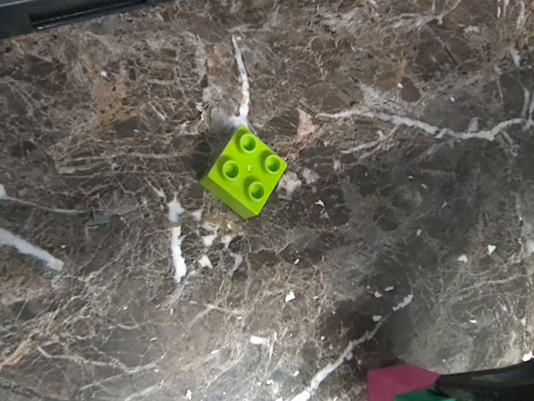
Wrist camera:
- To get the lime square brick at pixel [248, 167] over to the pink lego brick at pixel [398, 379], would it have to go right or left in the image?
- Right.
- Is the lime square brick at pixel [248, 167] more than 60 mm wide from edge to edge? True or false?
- False.
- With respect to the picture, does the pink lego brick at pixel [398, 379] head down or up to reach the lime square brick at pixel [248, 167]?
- Up.
